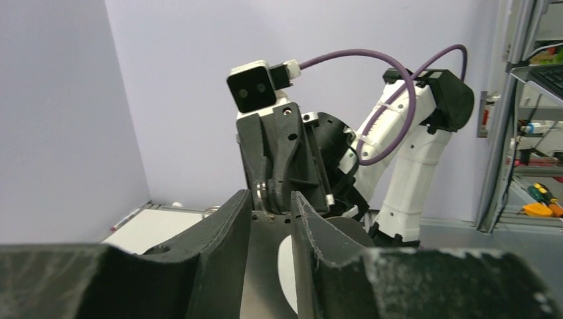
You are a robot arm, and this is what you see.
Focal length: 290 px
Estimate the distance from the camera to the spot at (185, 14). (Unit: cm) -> 76.8 centimetres
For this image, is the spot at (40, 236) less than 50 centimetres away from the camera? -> No
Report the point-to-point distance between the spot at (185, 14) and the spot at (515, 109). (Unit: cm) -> 82.5 centimetres
